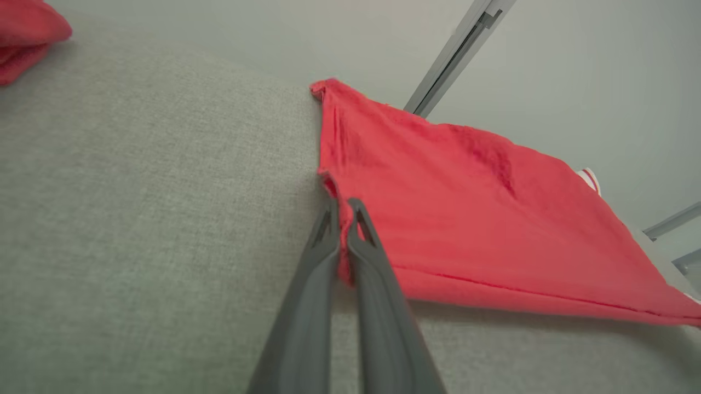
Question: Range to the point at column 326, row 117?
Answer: ~238 mm

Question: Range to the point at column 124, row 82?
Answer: ~181 mm

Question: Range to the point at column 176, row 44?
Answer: ~252 mm

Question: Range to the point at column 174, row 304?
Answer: ~107 mm

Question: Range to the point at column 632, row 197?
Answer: ~823 mm

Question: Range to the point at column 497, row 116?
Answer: ~636 mm

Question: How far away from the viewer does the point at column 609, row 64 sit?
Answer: ~535 mm

